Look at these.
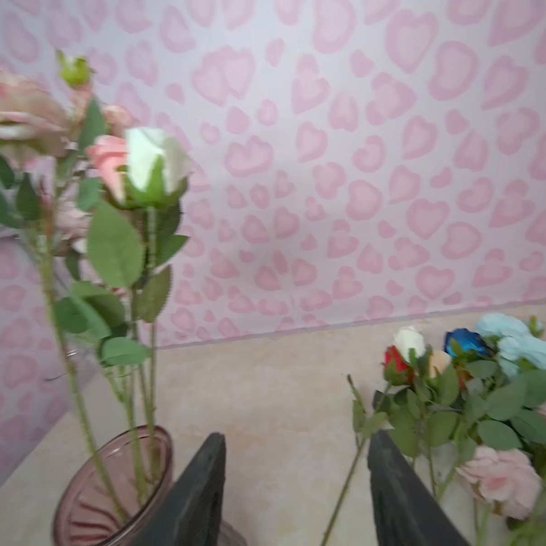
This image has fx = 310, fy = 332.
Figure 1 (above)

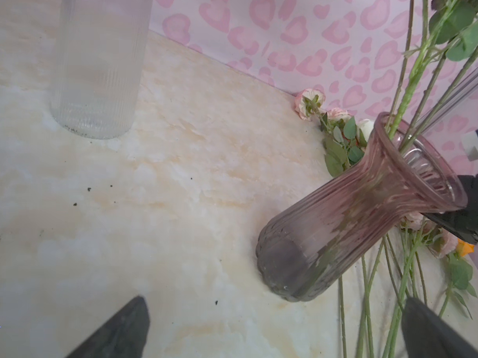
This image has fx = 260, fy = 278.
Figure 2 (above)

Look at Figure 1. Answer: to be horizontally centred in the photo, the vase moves right.
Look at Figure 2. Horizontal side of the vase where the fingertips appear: left
